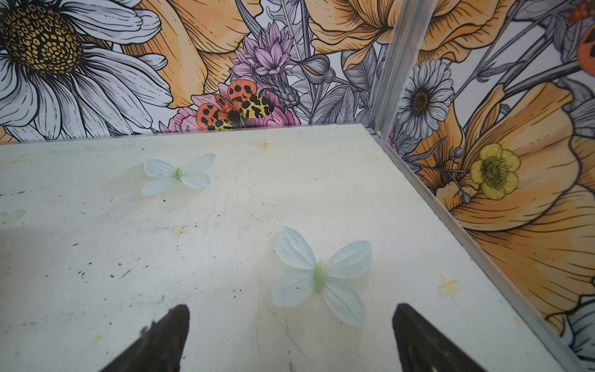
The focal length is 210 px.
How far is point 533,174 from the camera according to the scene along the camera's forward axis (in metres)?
0.229

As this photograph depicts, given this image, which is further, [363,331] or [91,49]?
[91,49]

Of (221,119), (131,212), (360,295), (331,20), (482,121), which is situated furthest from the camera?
(221,119)

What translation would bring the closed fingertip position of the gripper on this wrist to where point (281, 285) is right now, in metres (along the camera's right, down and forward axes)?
(-0.010, 0.030, 0.102)

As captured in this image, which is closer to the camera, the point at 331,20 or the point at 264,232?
the point at 264,232

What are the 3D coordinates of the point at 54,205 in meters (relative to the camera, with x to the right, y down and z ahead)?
(-0.294, 0.013, 0.257)

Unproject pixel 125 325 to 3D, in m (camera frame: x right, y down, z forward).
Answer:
(-0.136, 0.100, 0.170)

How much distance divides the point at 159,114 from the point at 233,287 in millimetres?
364

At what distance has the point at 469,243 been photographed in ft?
0.756

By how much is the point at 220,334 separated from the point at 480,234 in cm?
34.5

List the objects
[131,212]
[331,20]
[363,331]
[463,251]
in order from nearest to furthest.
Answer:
[363,331]
[463,251]
[131,212]
[331,20]

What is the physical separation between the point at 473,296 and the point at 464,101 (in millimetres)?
248

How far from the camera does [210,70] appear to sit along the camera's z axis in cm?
36.7

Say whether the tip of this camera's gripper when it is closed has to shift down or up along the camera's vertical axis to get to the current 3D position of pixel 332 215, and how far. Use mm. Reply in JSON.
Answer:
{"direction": "up", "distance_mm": 25}

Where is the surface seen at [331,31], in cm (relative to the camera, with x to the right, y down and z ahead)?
(6.7, -26.1, 35.8)

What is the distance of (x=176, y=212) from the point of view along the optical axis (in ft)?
0.827

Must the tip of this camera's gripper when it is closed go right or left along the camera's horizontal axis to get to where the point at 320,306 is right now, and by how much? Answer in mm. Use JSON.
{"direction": "right", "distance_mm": 26}

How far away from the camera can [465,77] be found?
0.954 feet

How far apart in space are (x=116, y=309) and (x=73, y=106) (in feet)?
1.258

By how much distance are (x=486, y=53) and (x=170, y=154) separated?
45.7 cm

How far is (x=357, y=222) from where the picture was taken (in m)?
0.249

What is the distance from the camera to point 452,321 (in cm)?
17.9

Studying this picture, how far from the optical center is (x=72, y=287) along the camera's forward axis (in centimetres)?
19.0

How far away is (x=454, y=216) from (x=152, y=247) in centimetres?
41.7

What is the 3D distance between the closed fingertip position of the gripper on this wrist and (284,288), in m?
0.105

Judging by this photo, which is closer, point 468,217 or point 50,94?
point 468,217

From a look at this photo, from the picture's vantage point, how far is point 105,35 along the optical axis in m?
0.313
